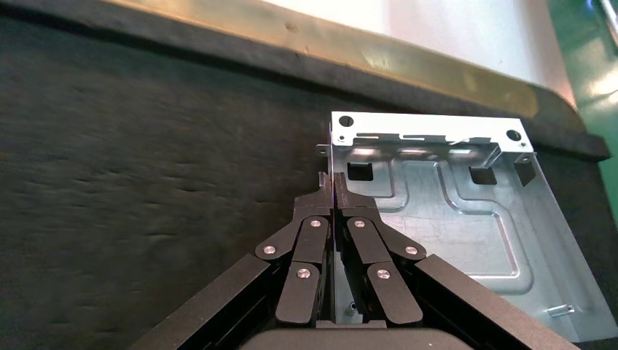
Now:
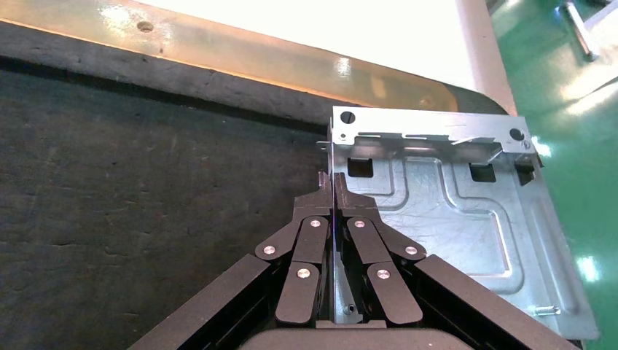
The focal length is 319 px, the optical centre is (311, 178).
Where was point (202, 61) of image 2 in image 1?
[338, 57]
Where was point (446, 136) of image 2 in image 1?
moved
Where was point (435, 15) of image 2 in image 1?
[503, 15]
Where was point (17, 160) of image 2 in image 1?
[222, 135]
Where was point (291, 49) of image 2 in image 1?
[400, 47]
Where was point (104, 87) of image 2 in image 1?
[269, 77]
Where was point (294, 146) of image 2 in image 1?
hidden
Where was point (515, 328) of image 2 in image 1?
on the gripper
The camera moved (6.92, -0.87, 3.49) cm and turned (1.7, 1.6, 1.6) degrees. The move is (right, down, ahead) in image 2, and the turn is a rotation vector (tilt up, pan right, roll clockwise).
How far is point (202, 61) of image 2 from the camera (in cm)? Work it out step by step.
Match in image 1: (338, 57)
Lens distortion: small
Corrected for the turn = (338, 57) rotated by (-1.7, -1.6, -1.6) degrees = (326, 67)
Shift in x = 326 - 202 = 124 px
Pixels from centre = 326 - 311 = 15 px
Depth = (focal length × move right - pixels from centre × move ahead) / shift = (319 × 6.92 - 15 × 3.49) / 124 = (2207.48 - 52.35) / 124 = 2155.13 / 124 = 17.4 cm
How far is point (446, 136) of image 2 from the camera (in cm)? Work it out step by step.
Match in image 1: it moved, so can't triangulate
Depth by eye ≈ 16.9 cm
